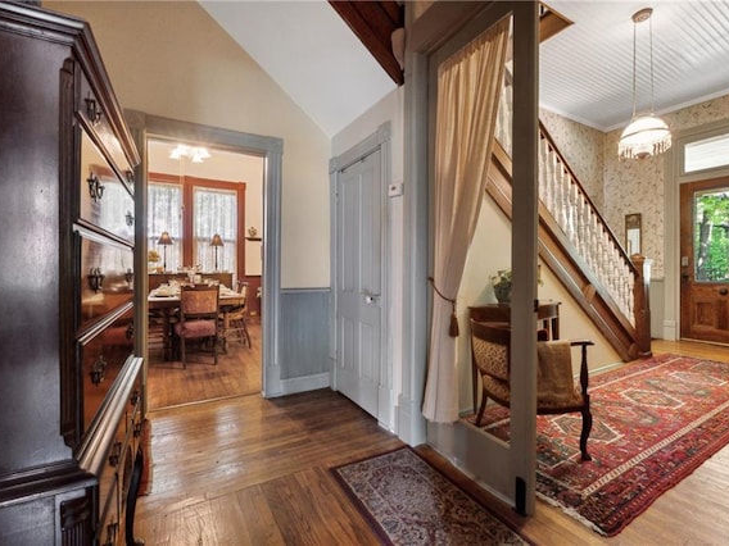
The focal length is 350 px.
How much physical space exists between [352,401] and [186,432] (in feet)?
4.34

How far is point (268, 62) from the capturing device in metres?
3.16

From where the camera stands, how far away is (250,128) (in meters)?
3.21

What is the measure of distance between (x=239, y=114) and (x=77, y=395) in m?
2.95

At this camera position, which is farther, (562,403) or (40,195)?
(562,403)

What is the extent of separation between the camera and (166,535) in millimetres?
1611

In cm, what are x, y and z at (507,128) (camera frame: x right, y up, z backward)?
(127, 128, -305)

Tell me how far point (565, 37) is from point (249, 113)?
12.1ft

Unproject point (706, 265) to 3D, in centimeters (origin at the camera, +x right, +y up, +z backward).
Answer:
(517, 11, -512)

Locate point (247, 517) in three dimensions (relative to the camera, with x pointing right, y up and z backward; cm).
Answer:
(-58, -120, -173)

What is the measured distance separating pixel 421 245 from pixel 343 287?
1190 millimetres

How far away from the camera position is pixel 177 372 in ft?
13.0

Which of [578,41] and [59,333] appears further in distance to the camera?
[578,41]

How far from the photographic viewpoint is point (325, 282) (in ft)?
11.6

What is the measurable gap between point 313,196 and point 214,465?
2.38 m

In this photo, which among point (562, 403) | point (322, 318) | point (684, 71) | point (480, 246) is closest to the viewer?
point (562, 403)

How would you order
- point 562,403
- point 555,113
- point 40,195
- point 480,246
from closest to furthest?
point 40,195, point 562,403, point 480,246, point 555,113

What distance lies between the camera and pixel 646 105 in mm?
5449

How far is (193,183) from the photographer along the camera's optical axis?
23.8 feet

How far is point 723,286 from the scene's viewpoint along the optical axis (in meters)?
4.95

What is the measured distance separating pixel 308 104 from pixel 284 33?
589 mm

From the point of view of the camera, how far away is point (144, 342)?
2877 mm
